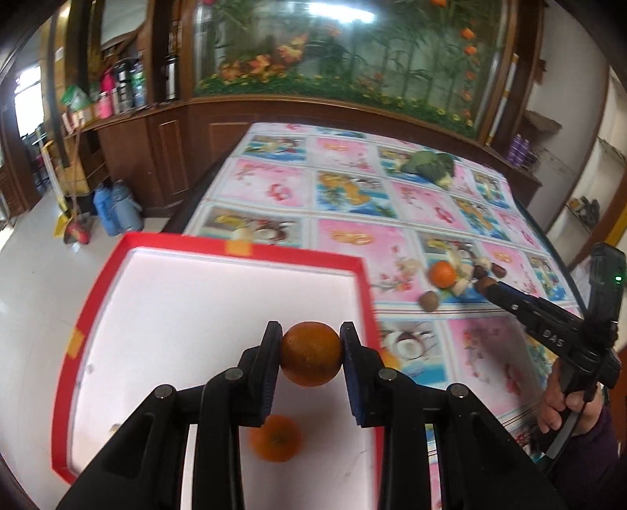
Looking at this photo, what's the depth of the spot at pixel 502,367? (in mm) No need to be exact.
The depth is 199 millimetres.

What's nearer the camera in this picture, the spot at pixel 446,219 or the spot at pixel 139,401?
The spot at pixel 139,401 is in front.

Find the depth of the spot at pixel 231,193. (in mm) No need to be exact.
Roughly 331 millimetres.

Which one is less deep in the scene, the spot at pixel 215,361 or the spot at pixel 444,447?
That would be the spot at pixel 444,447.

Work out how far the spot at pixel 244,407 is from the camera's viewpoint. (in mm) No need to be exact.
It's 65 millimetres away.

